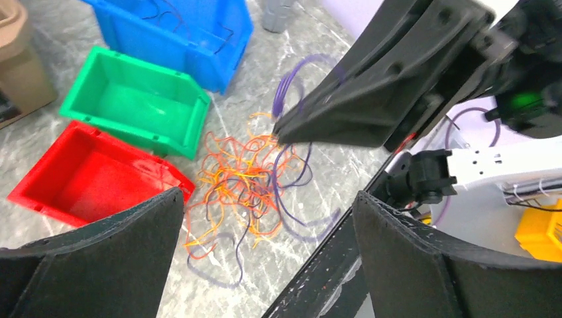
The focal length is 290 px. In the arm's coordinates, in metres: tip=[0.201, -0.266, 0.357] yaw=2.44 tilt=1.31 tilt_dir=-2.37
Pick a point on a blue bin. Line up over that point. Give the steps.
Blue bin: at (188, 51)
Going straight down, the gripper lands at: (202, 252)
Offset right in the picture ≈ -0.066 m
Offset up in the picture ≈ 0.284 m
Picture right, in the arm's axes = (cos(yaw), sin(yaw)) = (cos(2.44), sin(2.44)) = (-0.764, 0.645)
Picture up, in the arm's axes = (-sin(yaw), cos(yaw)) = (-0.645, -0.764)
Move = offset right × picture right + offset up × picture up = -0.066 × (-0.764, 0.645) + 0.284 × (-0.645, -0.764) = (-0.133, -0.260) m
Goal = tip + move = (0.201, -0.266) + (-0.133, -0.260) = (0.068, -0.526) m
Length of the move = √((-0.133)² + (-0.260)²) = 0.292 m
Lined up before moving (within 0.02 m)? 0.292 ≥ 0.02, so no
